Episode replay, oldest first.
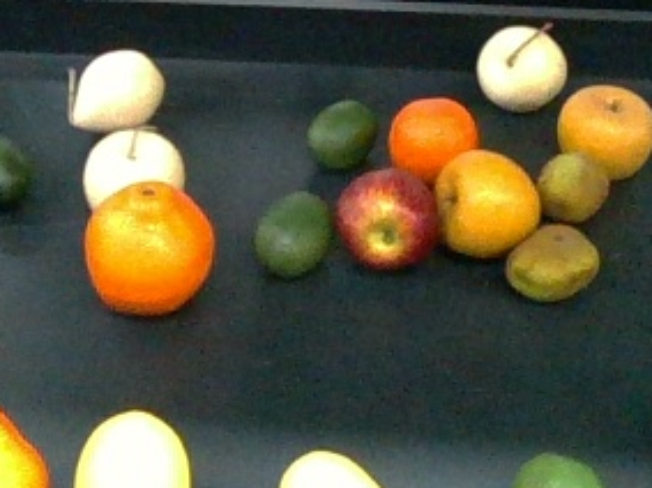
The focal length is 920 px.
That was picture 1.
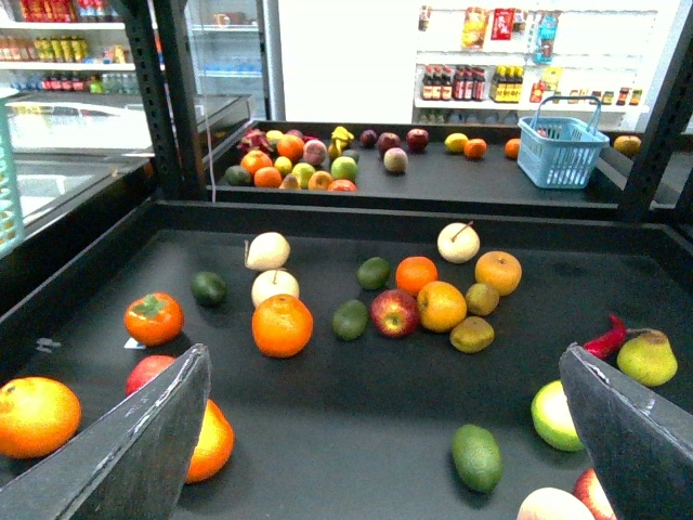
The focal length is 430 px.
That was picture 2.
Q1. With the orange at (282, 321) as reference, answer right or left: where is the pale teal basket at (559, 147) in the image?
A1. right

